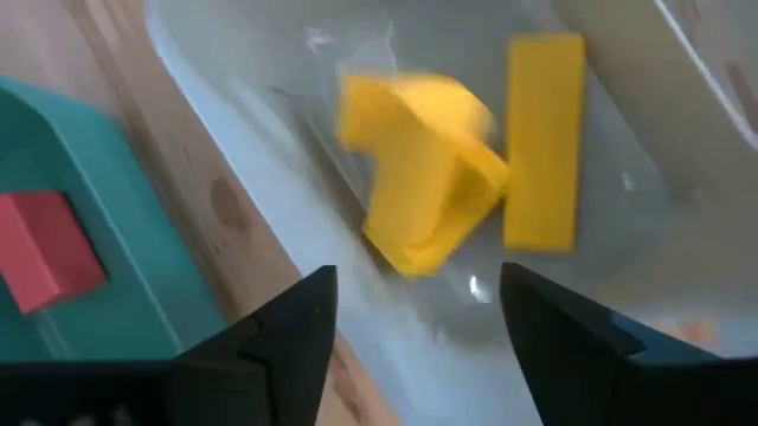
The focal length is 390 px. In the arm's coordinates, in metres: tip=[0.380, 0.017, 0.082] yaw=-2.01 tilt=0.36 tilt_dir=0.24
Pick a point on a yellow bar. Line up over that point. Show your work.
Yellow bar: at (544, 142)
Going straight down, the gripper lands at: (439, 248)
Gap right in the picture ≈ 0.042 m
Gap up in the picture ≈ 0.044 m
Picture right, in the arm's axes = (cos(yaw), sin(yaw)) = (cos(-2.01), sin(-2.01)) = (-0.425, -0.905)
Picture up, in the arm's axes = (-sin(yaw), cos(yaw)) = (0.905, -0.425)
Move = gap right · picture right + gap up · picture up = 0.042 · (-0.425, -0.905) + 0.044 · (0.905, -0.425) = (0.022, -0.057) m
Target = tip + move = (0.380, 0.017) + (0.022, -0.057) = (0.402, -0.040) m
Length of the move = √(0.022² + (-0.057)²) = 0.061 m
Lined up before moving (within 0.02 m)? 0.061 ≥ 0.02, so no
